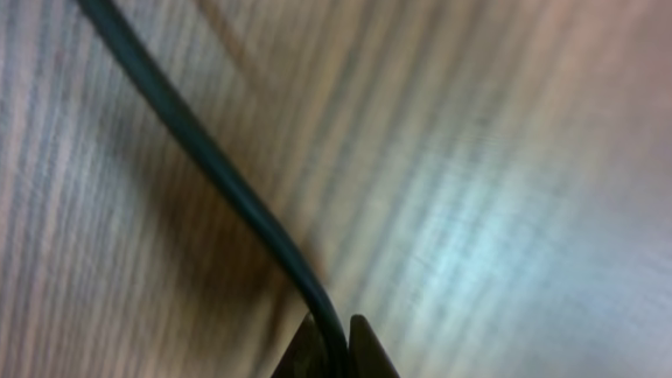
Along the viewing direction, how far away is the point at (624,215)? No need to be exact. Write numbers in words.
Five inches.

In this picture, how far from the camera is the point at (174,334)? No need to be exact. Write numbers in words.
Four inches.

Tell me the distance from the viewpoint to the point at (615,62). No need to be exact. Write numbers in words.
Four inches.

